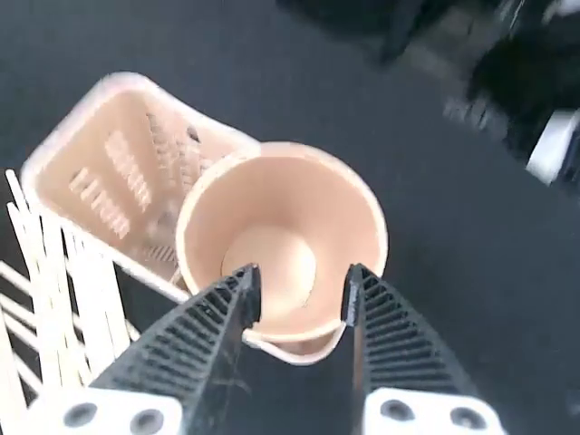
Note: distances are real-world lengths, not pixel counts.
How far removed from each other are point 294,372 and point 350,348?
47 mm

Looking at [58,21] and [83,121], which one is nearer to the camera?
[83,121]

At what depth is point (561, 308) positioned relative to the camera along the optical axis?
0.349 meters

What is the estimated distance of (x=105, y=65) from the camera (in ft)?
1.112

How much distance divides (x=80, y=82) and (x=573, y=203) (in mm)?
436

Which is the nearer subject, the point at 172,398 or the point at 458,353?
the point at 172,398

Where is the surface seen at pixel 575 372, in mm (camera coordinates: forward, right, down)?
(340, 241, 134)

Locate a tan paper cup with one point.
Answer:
[271, 253]

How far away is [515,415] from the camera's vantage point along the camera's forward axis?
1.071ft

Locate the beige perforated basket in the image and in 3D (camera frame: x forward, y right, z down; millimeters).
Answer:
(100,153), at (219, -98, -30)

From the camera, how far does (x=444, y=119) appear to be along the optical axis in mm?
374

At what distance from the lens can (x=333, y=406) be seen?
1.014 ft

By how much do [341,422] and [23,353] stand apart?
23.2 cm

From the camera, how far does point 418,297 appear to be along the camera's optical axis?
1.100ft

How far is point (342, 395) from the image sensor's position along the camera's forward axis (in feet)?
1.022

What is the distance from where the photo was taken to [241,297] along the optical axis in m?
0.117

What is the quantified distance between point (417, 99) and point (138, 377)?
0.354 meters

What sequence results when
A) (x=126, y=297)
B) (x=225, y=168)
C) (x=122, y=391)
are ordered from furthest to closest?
(x=126, y=297) → (x=225, y=168) → (x=122, y=391)

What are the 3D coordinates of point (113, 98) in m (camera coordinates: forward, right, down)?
(0.205, -0.085, -0.056)
